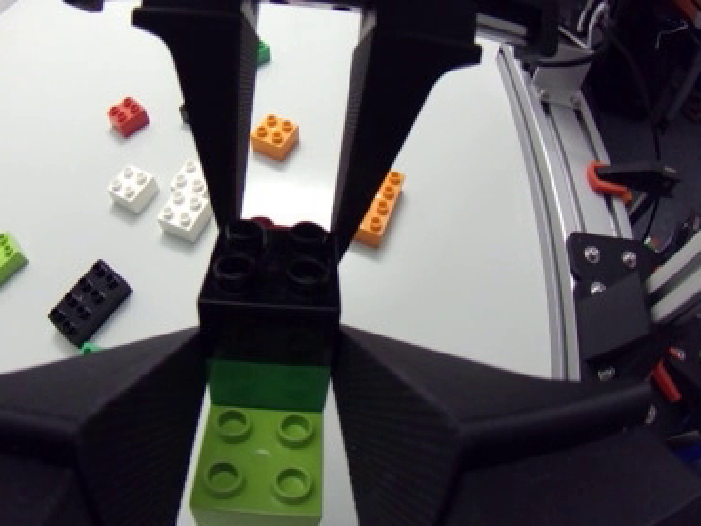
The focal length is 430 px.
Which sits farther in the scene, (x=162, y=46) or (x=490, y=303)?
(x=162, y=46)

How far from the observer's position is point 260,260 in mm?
102

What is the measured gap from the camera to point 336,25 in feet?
1.57

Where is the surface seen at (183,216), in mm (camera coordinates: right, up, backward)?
(-126, 35, -310)

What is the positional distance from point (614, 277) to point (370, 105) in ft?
0.88

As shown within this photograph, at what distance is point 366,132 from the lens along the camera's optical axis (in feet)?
0.38

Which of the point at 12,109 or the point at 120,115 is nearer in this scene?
the point at 120,115

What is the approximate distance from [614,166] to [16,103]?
2.159 ft

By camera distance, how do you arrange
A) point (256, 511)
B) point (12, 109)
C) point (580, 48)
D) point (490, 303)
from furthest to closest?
point (12, 109) > point (580, 48) > point (490, 303) > point (256, 511)

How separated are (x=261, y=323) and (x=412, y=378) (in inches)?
1.77

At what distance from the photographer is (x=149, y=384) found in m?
0.06

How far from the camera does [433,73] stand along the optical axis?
0.11 m

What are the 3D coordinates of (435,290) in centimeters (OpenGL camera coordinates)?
(6.4, -2.1, -32.0)

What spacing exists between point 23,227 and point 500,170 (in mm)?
447

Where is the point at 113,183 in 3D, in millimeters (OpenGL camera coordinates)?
(-197, 64, -319)

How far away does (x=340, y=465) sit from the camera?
25.6cm

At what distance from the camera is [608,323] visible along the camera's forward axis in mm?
242

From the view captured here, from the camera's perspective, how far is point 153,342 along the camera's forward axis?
0.08 meters

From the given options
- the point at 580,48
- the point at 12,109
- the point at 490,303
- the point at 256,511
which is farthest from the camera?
the point at 12,109

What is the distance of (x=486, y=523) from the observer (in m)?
0.03

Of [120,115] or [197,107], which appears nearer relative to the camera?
[197,107]

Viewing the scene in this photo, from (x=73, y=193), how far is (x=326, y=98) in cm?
26.5

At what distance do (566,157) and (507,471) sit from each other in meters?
0.37
